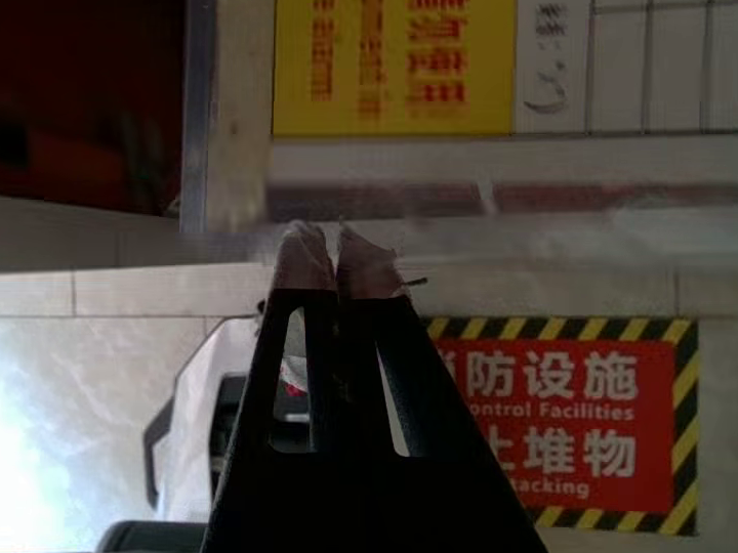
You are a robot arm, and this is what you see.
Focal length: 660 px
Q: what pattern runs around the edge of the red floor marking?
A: yellow and black diagonal stripes
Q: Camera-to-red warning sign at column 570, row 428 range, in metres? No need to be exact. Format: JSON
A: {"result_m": 1.3}
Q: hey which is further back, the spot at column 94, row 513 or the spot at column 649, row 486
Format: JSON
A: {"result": "spot at column 94, row 513"}
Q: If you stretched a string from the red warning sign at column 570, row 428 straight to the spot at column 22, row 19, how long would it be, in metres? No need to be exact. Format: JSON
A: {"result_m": 1.2}
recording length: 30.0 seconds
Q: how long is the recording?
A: 30.0 seconds
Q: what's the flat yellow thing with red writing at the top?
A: a sign or label
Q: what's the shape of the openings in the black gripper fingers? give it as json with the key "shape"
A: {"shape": "elongated, tapered slots"}
